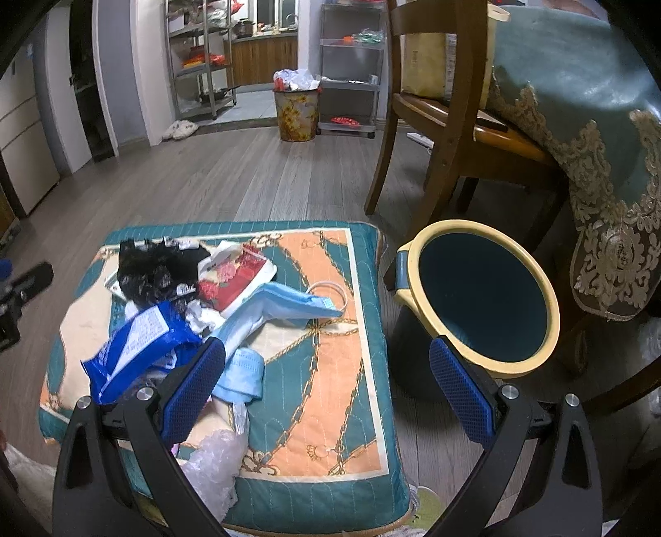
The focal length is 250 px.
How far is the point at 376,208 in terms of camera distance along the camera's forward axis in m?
0.834

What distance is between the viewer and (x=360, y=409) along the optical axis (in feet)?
0.725

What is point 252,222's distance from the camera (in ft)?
1.302

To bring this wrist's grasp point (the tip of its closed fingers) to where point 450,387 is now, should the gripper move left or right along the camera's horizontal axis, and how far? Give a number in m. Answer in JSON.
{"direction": "right", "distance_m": 0.047}

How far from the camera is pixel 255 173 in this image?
3.239 feet

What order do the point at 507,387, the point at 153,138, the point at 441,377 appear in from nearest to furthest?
the point at 507,387 < the point at 441,377 < the point at 153,138

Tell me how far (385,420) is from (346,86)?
1399 millimetres

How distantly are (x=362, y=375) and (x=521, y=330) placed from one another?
0.995 ft

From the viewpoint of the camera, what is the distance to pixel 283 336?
275 mm

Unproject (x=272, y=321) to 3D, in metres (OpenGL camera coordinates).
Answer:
(-0.064, -0.060, -0.287)

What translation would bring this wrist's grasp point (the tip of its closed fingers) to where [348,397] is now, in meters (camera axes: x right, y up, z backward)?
(0.020, -0.090, -0.100)

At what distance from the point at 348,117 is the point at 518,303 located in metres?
1.361

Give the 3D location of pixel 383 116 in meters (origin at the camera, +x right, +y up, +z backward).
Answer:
(0.339, 0.939, -1.326)

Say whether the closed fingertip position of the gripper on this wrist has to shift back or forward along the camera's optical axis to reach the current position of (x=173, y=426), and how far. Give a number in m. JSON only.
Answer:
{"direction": "back", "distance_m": 0.073}

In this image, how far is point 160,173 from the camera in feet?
3.430

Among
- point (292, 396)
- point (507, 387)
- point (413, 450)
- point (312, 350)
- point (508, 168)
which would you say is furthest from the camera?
point (413, 450)

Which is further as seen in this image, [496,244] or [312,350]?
[496,244]

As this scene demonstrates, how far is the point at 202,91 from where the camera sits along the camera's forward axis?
184.7 cm

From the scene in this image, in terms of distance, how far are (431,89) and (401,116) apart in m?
0.095

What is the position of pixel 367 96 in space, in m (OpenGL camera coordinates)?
(0.228, 1.007, -1.213)

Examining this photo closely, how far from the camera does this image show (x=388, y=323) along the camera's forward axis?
55.3cm

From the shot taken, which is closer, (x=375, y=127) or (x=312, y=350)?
(x=312, y=350)

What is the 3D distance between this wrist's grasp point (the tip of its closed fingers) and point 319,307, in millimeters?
131

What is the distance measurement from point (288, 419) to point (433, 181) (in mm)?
418

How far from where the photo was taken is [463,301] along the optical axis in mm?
457

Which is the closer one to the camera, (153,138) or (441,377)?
(441,377)

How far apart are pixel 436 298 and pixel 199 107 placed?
7.458ft
